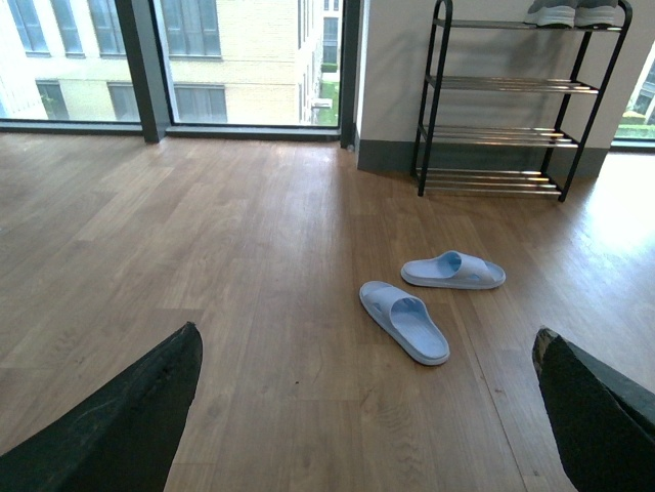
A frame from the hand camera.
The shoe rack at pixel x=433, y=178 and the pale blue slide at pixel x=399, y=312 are 32.4 inches apart.
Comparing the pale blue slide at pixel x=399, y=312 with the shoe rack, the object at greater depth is the shoe rack.
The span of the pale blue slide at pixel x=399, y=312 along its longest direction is 9.2 inches.
